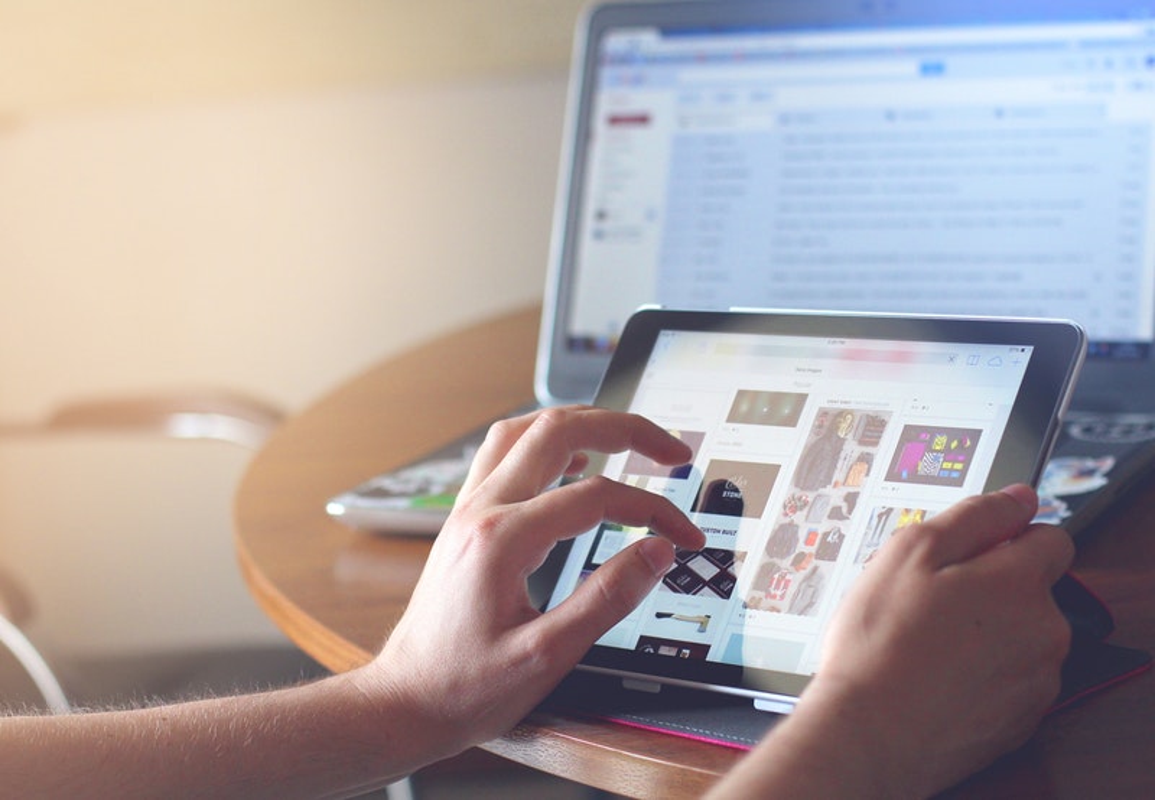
Input: what is distance of the tablet to the camera
Give it in cm. A rough figure will do. Number only.
Output: 76
